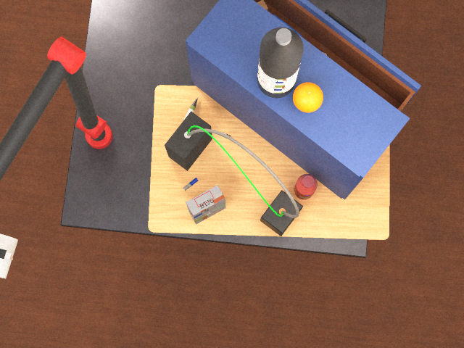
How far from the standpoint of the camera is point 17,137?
1810mm

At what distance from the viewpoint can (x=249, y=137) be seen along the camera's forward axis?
2405 millimetres

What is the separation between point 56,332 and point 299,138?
1.414 metres

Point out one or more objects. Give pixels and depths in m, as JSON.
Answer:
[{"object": "box", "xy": [206, 204], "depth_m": 2.194}]

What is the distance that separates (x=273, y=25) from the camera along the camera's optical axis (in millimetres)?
2101

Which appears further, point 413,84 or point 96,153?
point 96,153

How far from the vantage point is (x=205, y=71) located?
2203mm

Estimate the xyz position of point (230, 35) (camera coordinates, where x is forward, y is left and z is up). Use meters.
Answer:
(2.097, 0.002, 0.319)

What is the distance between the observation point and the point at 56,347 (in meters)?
3.131

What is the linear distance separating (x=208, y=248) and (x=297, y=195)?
0.896 metres

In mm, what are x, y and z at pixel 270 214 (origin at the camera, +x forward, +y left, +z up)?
(2297, -97, -103)

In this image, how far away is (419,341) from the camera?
313.4cm

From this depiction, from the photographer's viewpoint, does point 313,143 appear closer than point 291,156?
Yes

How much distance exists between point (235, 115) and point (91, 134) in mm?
391

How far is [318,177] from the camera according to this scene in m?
2.344

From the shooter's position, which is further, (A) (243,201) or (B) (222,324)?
(B) (222,324)

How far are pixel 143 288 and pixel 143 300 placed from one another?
1.67 inches

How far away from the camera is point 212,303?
315.7cm
